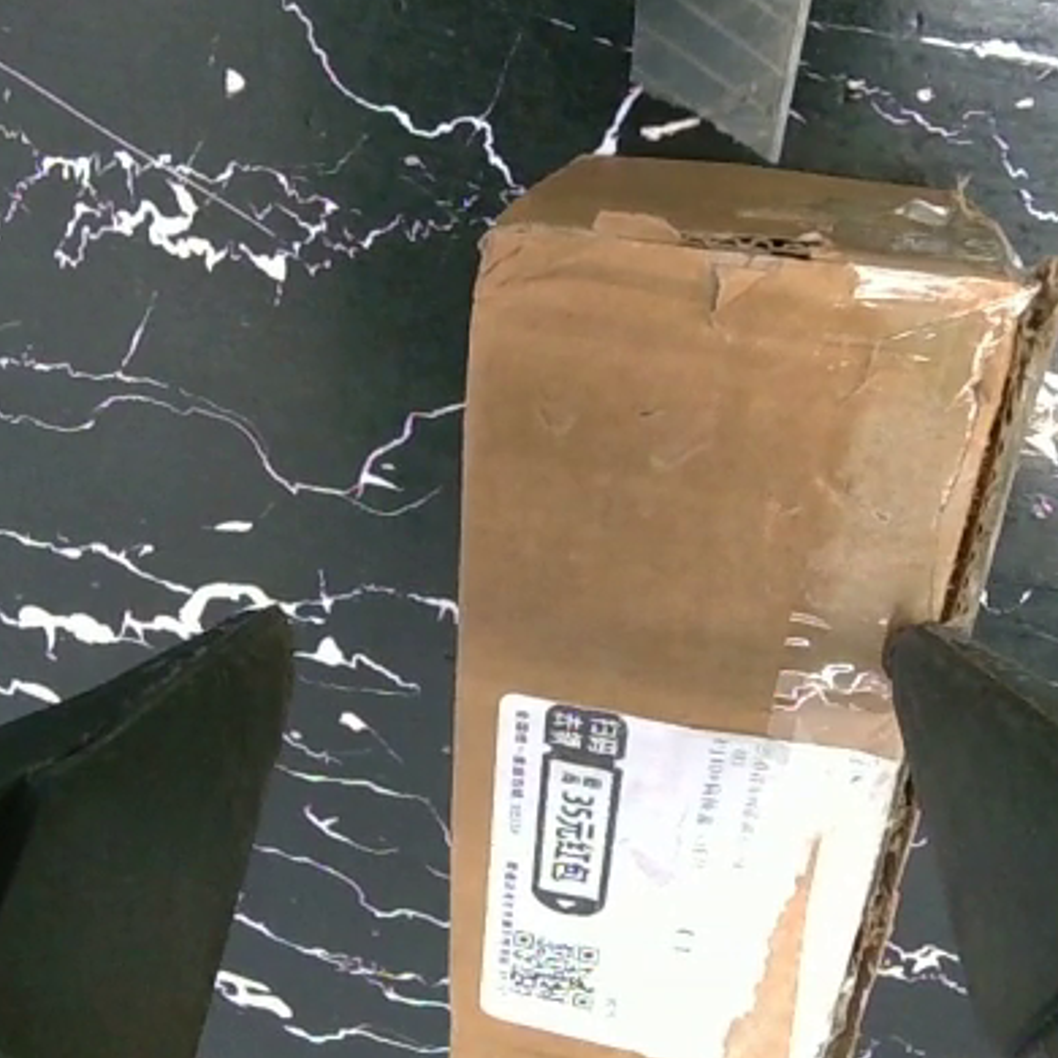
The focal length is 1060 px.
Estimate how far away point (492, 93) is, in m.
0.203
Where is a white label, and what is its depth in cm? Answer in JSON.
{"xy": [649, 845], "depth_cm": 17.5}
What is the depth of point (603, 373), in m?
0.142
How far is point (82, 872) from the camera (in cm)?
9.1
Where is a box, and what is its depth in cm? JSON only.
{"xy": [752, 383], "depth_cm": 13.8}
